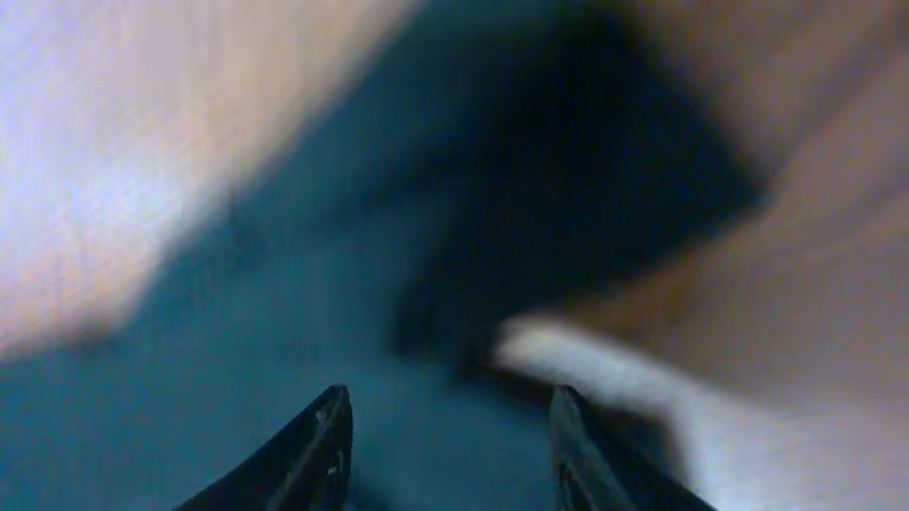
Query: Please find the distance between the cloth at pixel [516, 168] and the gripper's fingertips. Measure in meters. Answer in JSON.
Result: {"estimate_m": 0.072}
